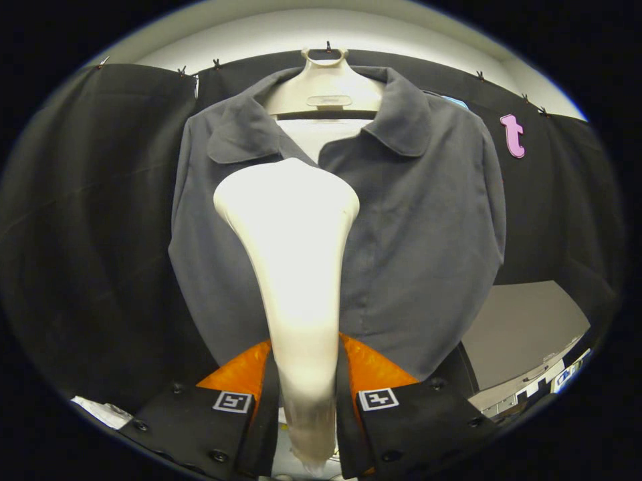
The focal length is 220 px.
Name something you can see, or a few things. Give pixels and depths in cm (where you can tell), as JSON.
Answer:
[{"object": "cream hanger", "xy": [324, 91]}, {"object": "grey panel", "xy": [519, 327]}, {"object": "white garment steamer", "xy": [292, 234], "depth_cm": 10.7}, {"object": "white scrap", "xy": [101, 410]}, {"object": "grey collared shirt", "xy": [423, 220], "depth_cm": 23.4}]

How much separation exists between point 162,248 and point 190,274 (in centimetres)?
67.2

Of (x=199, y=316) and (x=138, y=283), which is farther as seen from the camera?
(x=138, y=283)

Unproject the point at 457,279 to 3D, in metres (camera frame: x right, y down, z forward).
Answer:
(0.183, 0.057, 0.247)

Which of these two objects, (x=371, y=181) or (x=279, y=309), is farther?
(x=371, y=181)

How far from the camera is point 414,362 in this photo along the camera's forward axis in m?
0.294

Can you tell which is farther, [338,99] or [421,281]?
[421,281]

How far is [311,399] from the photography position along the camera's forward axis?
9.1cm

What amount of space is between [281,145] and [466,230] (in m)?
0.248

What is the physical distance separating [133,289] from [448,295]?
3.036ft

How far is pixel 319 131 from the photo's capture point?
22.7 cm

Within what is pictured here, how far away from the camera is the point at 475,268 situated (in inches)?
9.19

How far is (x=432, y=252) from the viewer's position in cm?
24.4

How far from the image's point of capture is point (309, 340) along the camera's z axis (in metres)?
0.100

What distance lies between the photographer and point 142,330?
1.869 ft

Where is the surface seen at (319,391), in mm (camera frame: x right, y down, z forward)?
(1, 95, 92)

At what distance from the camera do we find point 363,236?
9.86 inches

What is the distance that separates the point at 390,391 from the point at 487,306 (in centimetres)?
50.9
